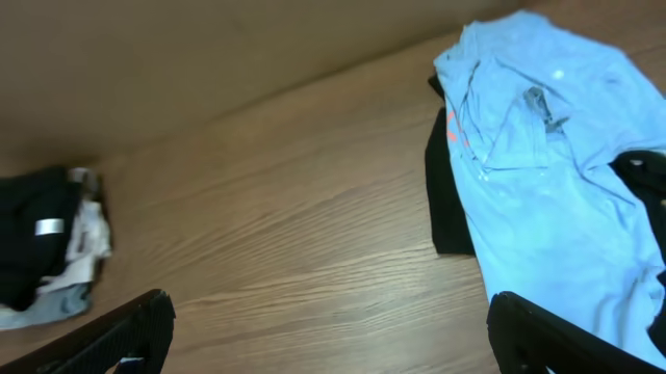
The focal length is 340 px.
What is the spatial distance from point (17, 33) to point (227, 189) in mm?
374

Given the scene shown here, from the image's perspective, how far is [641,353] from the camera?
38.1 centimetres

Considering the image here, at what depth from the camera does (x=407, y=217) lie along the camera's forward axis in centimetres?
54.3

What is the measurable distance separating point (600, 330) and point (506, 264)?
0.405ft

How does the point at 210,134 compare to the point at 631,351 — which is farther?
the point at 210,134

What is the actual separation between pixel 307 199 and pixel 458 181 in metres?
0.256

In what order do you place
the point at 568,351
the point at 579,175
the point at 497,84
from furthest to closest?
1. the point at 497,84
2. the point at 579,175
3. the point at 568,351

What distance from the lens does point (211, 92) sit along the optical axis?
2.182ft

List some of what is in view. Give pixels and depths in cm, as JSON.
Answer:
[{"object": "unfolded light blue shirt", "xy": [542, 156], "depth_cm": 49.8}, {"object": "black garment", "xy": [447, 197], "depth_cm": 53.0}]

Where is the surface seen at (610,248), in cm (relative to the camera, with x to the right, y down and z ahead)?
(36.6, 8.3, 43.6)

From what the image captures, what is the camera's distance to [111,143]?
29.15 inches

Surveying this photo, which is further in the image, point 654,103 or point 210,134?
point 210,134

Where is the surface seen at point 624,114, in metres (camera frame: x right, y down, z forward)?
(0.437, -0.105, 0.495)

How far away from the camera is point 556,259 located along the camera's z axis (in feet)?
1.484

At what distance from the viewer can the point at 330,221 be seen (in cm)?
57.8

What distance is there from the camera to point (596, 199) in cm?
45.9

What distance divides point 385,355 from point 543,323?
46.0cm

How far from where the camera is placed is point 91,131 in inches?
26.90
